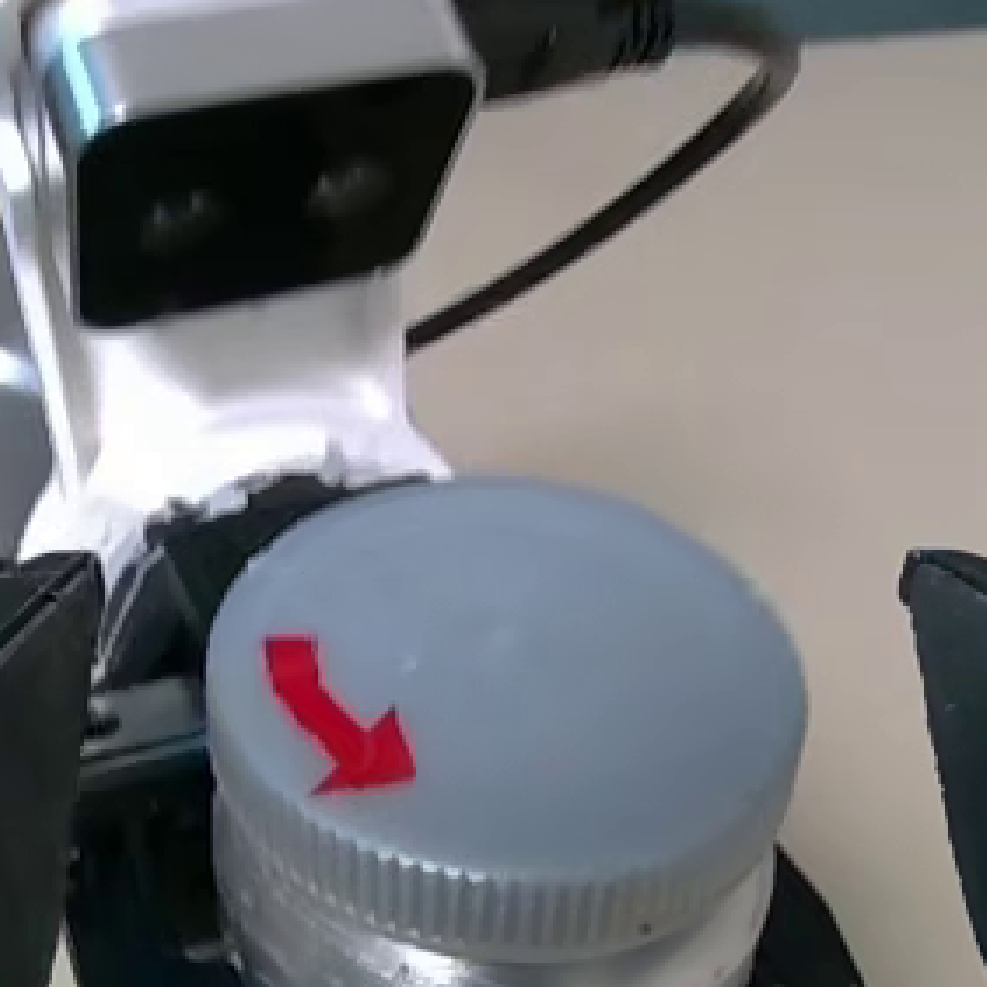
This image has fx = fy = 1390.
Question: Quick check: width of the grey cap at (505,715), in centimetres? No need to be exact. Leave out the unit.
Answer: 5

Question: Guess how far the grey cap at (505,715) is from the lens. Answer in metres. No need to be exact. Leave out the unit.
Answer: 0.12

